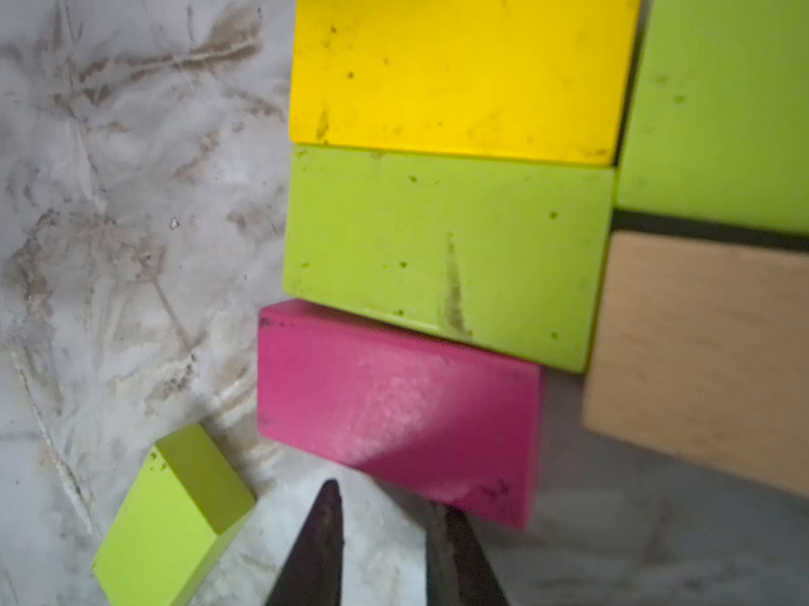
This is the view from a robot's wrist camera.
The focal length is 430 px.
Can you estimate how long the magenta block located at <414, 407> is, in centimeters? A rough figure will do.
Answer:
Estimated 6cm.
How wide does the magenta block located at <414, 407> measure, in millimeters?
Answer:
That'd be about 29mm.
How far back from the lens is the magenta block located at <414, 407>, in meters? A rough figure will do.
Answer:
Estimated at 0.08m.
